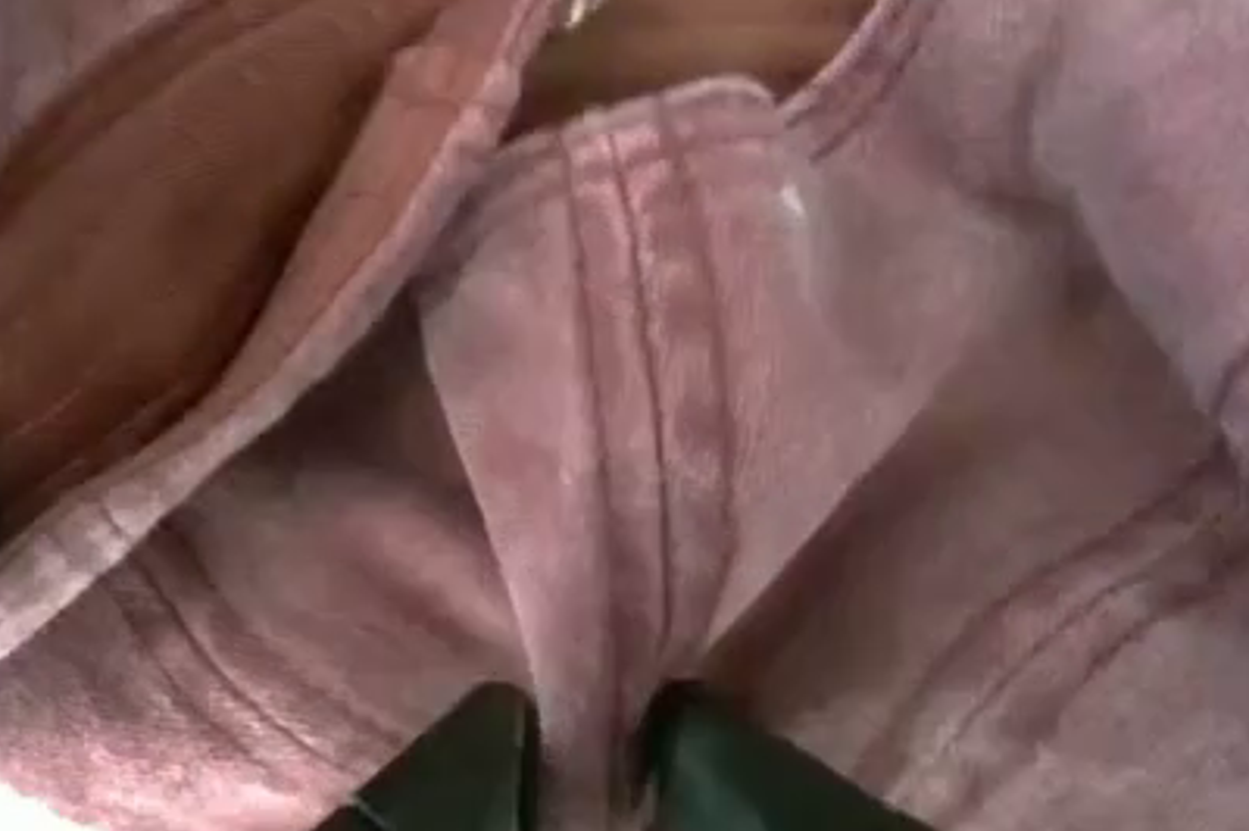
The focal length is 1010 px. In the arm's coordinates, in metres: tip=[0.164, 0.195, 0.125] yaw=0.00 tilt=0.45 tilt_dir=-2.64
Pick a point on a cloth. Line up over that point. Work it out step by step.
Cloth: at (903, 395)
Spot straight below the gripper: (586, 733)
Gap right in the picture ≈ 0.025 m
Gap up in the picture ≈ 0.032 m
Picture right, in the arm's axes = (cos(yaw), sin(yaw)) = (cos(0.00), sin(0.00)) = (1.000, 0.000)
Picture up, in the arm's axes = (-sin(yaw), cos(yaw)) = (0.000, 1.000)
Move = gap right × picture right + gap up × picture up = 0.025 × (1.000, 0.000) + 0.032 × (0.000, 1.000) = (0.025, 0.032) m
New position = tip + move = (0.164, 0.195) + (0.025, 0.032) = (0.189, 0.227) m
Length of the move = √(0.025² + 0.032²) = 0.041 m
Lined up before the move (within 0.02 m)? 0.041 ≥ 0.02, so no
